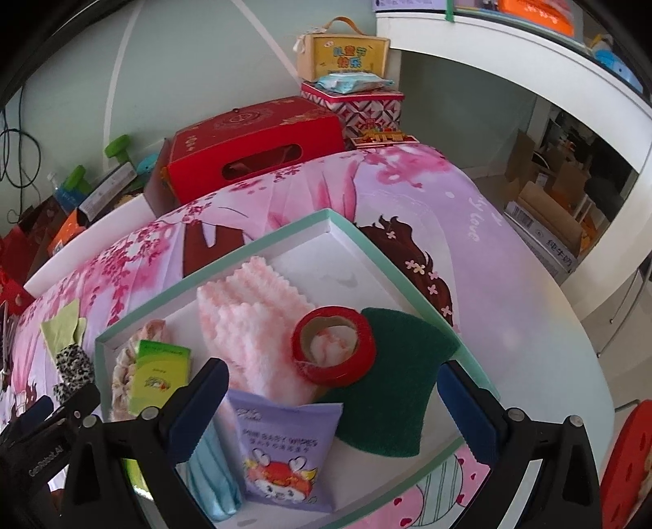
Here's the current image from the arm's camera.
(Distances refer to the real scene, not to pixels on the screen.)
How much is the distance from the spot at pixel [280, 422] to the spot at pixel [225, 440]? Answer: Straight line: 7.9 cm.
Estimate how far from the lens the spot at pixel [331, 389] is. Answer: 14.9 cm or so.
Camera-wise, the spot at pixel [185, 424] or the spot at pixel [158, 272], which is closer? Answer: The spot at pixel [185, 424] is the nearer one.
closest to cam between the spot at pixel [225, 382] and the spot at pixel [225, 440]? Answer: The nearer one is the spot at pixel [225, 382].
quick q: the spot at pixel [289, 451] under 7 cm from the cam? Answer: no
camera to the spot at pixel [280, 422] distance pls Answer: Looks like 11.6 cm.
Distance between the spot at pixel [158, 272] and the spot at pixel [289, 451] please Answer: Close to 25.4 cm.
What is the distance between the spot at pixel [331, 389] and the spot at pixel [225, 382], measured point to point? Answer: About 7.3 cm apart.
